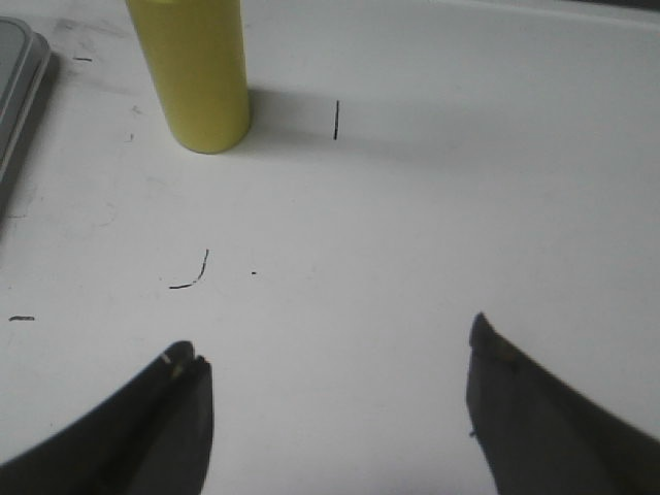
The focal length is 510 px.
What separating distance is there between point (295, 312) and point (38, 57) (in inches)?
10.55

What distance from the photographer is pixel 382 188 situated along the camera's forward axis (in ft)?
1.280

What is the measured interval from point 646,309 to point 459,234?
0.458 ft

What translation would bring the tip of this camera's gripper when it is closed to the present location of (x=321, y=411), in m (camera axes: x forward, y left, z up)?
(0.202, 0.007, -0.078)

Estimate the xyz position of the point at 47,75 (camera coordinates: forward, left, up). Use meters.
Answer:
(0.403, 0.219, 0.125)

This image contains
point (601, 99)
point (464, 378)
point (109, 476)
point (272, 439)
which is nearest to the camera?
point (109, 476)

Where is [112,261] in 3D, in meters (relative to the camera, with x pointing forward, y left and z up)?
(0.348, 0.146, -0.018)

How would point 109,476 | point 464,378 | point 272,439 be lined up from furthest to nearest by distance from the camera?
point 464,378
point 272,439
point 109,476

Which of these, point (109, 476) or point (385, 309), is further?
point (385, 309)

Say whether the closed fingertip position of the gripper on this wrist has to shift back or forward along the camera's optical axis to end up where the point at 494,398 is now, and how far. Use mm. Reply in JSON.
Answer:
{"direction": "back", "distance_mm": 18}

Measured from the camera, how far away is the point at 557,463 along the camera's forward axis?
0.075 m

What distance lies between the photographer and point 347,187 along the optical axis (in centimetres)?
38.8

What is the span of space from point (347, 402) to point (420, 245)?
12.3 centimetres

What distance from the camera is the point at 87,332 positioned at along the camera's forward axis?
328mm

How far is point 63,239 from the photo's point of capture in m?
0.351

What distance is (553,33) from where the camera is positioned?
1.544ft

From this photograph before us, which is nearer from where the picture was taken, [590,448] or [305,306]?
[590,448]

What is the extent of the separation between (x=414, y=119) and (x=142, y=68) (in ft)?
0.736

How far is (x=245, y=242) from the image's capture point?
362 millimetres

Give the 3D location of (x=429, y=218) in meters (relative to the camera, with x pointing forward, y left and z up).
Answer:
(0.382, -0.077, 0.013)

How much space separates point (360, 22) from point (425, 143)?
13.6cm

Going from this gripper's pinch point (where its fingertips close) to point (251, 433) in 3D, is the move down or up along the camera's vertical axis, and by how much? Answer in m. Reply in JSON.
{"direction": "down", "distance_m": 0.089}

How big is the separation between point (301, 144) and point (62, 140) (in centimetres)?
17.8

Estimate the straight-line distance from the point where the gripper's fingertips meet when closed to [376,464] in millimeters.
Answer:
221

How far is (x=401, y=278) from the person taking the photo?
360mm

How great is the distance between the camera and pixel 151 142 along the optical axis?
0.387 m
